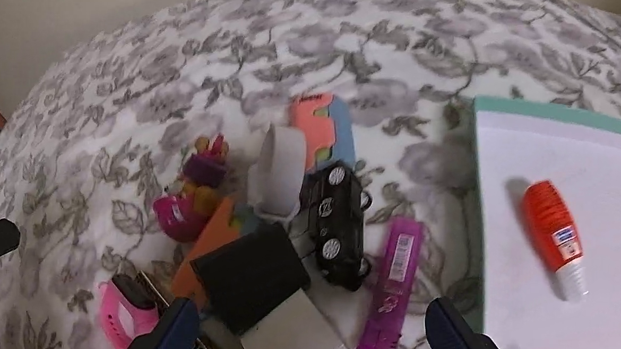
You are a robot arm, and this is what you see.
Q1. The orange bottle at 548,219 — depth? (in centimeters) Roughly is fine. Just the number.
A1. 15

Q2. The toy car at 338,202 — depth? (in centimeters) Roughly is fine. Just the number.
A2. 17

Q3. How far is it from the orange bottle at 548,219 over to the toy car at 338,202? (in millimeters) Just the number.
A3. 123

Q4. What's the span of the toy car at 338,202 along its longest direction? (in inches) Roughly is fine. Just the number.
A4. 3

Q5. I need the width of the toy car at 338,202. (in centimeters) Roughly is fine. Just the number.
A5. 3

